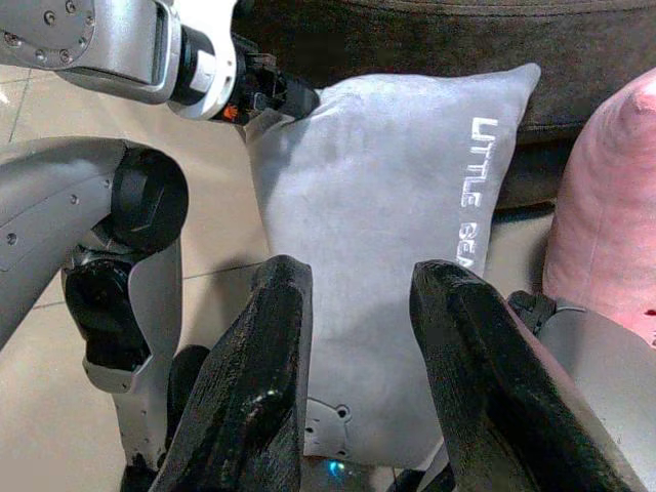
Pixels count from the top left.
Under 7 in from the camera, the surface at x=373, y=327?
No.
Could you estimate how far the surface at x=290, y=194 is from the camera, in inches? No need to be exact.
14
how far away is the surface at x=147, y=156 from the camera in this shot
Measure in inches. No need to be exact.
12
